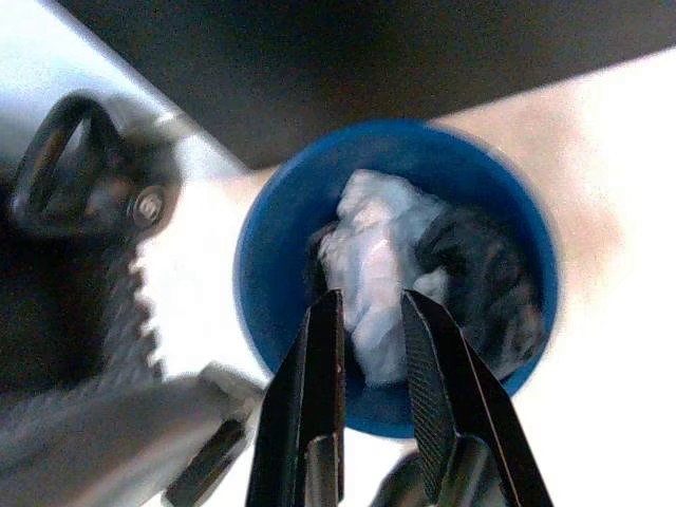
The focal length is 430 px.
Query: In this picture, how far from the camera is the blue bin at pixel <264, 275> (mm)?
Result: 437mm.
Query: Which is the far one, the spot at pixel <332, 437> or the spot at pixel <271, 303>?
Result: The spot at pixel <271, 303>.
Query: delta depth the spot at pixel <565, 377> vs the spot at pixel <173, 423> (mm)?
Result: 263mm.
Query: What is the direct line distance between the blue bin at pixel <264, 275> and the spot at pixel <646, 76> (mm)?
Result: 632mm.
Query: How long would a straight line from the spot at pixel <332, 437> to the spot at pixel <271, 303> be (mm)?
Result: 386mm.
